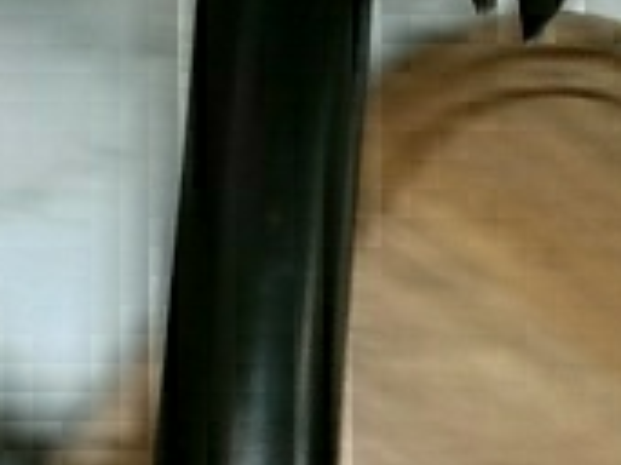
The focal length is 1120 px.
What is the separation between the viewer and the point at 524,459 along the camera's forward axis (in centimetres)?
20.0

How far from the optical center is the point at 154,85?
21.2cm

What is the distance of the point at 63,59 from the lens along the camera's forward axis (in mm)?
210

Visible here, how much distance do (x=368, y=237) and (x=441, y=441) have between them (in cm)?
3.8

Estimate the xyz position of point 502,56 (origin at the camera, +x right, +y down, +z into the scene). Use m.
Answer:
(0.036, -0.033, 0.207)

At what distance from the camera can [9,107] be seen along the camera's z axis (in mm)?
207

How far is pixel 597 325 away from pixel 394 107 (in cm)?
5.4

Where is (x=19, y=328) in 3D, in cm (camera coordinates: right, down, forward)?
(-5.2, 1.7, 20.2)

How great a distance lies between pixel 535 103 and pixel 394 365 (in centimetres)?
5.6

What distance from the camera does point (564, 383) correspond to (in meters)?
0.203

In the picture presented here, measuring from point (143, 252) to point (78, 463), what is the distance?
1.56 inches

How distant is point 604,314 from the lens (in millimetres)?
206

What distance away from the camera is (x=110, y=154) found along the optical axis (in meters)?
0.209

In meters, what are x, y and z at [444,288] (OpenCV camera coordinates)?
(0.024, 0.010, 0.201)

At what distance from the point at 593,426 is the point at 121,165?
0.324ft

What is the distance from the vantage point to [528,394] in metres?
0.202

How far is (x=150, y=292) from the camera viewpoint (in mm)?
206
